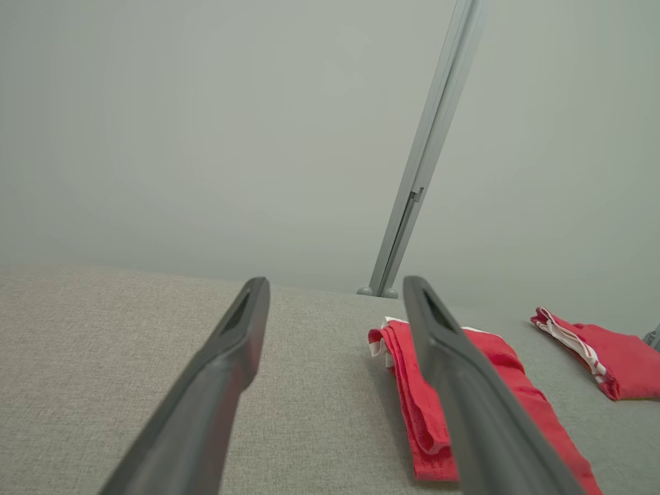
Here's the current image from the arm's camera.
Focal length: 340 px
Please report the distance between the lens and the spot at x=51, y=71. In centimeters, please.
approx. 56.9 centimeters
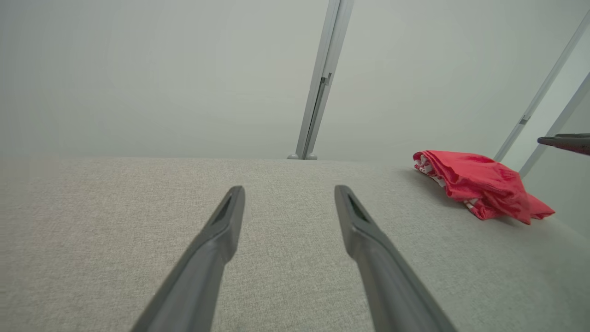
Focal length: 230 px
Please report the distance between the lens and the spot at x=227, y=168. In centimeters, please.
approx. 36.2 centimeters
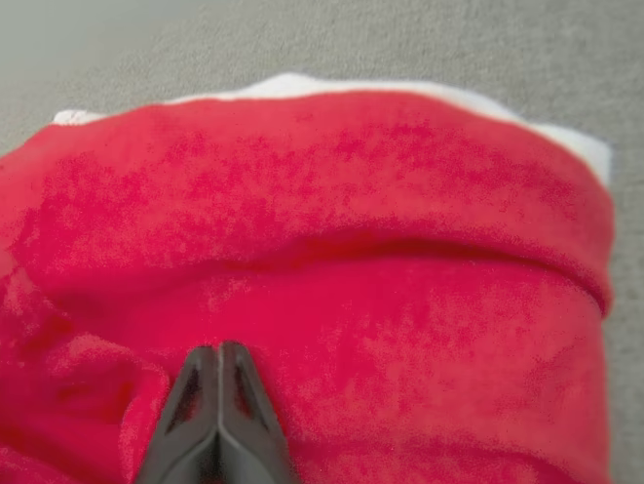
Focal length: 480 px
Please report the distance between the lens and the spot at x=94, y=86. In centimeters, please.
approx. 25.5 centimeters
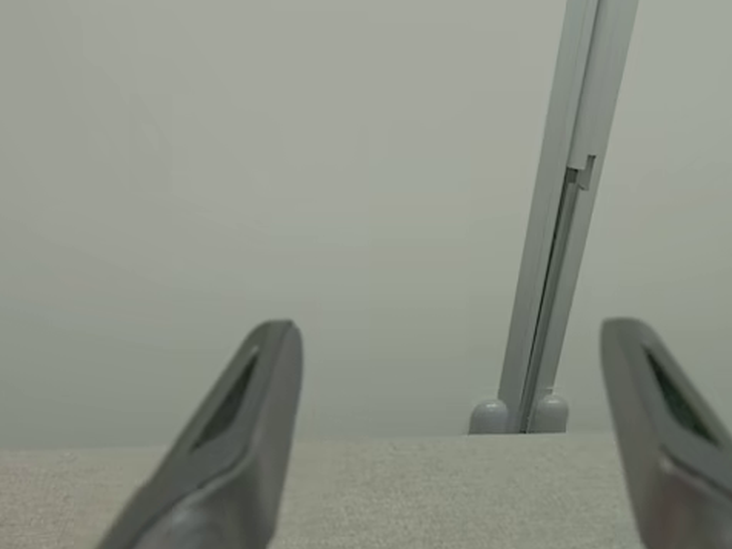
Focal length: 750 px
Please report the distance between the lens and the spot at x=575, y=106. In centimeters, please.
approx. 69.5 centimeters
